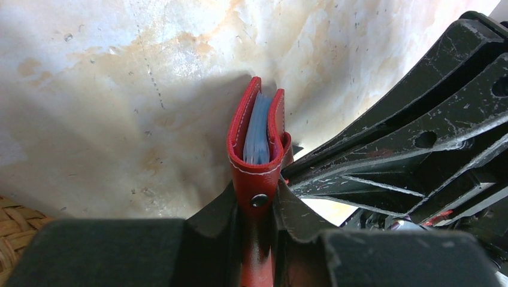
Tell me how far into the scene the red cover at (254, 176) sits, measured from the camera. Use cm. Roughly is fine. Don't use digits.
Nine centimetres
